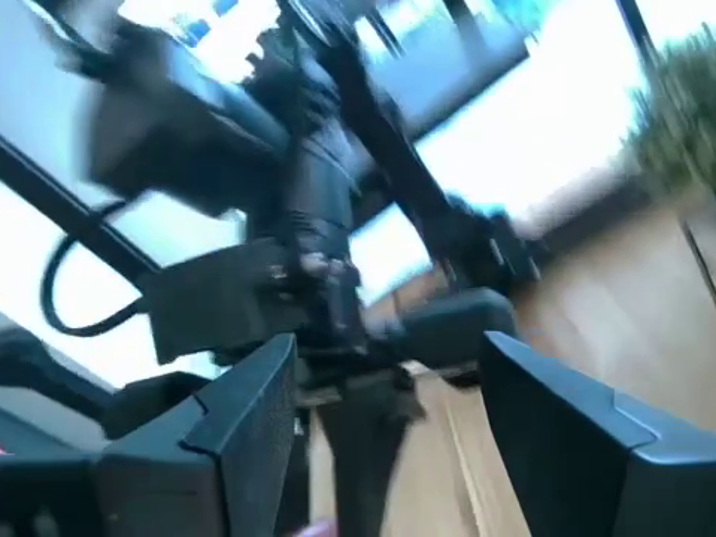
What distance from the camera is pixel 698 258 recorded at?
532mm

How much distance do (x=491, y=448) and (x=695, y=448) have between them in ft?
1.722

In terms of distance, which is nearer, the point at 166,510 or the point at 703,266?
the point at 166,510

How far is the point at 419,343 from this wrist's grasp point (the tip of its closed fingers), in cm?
7.8

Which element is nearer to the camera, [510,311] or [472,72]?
[510,311]

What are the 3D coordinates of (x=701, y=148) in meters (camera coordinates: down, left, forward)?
(-0.111, -0.316, 0.447)

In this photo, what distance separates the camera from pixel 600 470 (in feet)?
0.214

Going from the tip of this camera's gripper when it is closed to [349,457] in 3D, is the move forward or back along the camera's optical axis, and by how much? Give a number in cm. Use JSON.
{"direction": "forward", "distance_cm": 7.8}

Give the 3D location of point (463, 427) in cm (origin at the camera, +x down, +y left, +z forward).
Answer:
(19.2, -12.6, 58.4)

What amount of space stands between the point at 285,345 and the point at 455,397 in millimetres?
564

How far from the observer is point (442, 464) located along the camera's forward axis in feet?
1.858

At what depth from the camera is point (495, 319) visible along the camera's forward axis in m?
0.176

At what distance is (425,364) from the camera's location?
186 mm

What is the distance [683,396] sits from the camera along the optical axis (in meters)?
0.451

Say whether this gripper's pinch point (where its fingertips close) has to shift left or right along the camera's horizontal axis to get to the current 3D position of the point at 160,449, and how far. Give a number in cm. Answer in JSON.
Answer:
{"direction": "left", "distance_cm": 3.2}

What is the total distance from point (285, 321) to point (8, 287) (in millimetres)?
2873

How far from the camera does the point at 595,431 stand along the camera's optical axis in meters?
0.066

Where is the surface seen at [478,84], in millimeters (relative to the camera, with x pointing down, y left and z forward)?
(-351, -228, 923)

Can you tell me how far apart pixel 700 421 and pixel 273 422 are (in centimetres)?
48.3

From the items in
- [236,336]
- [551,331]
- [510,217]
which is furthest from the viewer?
[510,217]

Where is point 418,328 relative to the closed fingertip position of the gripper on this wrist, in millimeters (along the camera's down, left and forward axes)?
(4, -14, 76)

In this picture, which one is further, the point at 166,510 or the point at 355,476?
the point at 355,476

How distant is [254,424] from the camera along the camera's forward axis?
0.229 ft

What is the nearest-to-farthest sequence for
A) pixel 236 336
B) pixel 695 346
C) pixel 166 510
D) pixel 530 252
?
pixel 166 510
pixel 236 336
pixel 695 346
pixel 530 252

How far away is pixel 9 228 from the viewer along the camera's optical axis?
7.733 ft

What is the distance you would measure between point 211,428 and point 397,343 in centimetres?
13.4
